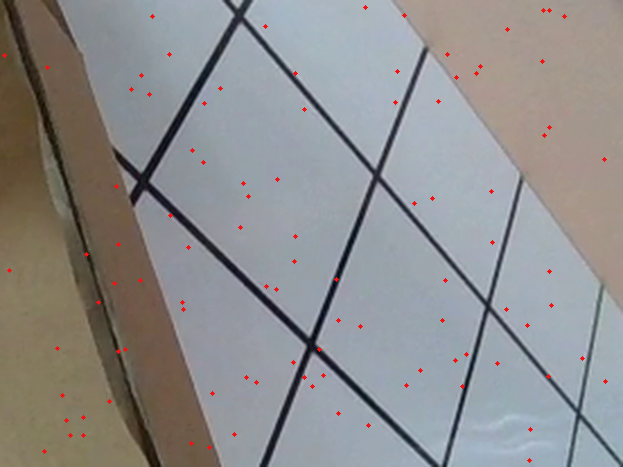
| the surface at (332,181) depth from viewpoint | 40.5 centimeters |
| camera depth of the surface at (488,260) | 48.7 centimeters |
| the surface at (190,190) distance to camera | 33.8 centimeters |
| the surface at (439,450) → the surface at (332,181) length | 13.3 centimeters |
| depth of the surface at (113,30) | 33.0 centimeters |
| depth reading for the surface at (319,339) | 37.3 centimeters |
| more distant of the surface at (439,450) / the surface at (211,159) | the surface at (439,450) |
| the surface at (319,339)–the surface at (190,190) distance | 8.5 centimeters |
